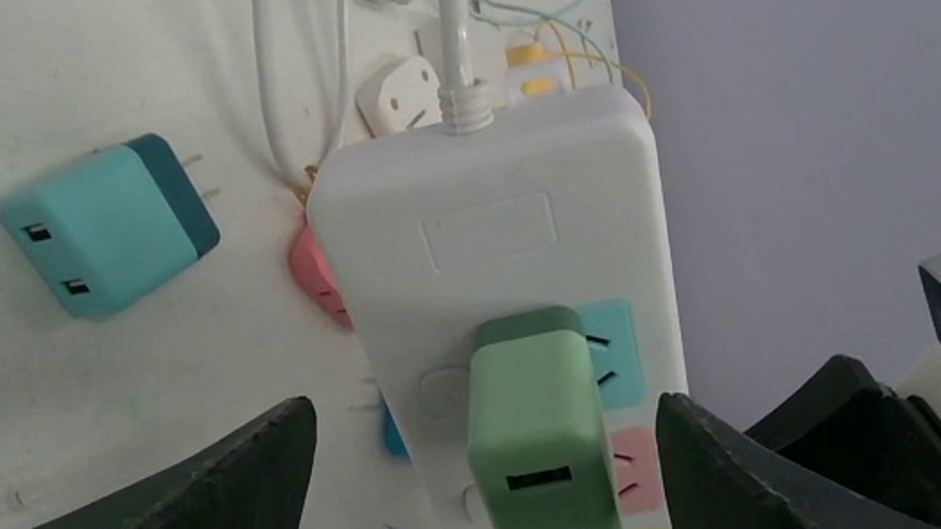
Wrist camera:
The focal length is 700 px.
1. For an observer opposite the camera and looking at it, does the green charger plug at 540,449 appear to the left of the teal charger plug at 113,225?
yes
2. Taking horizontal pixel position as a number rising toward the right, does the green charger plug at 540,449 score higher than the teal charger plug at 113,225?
yes
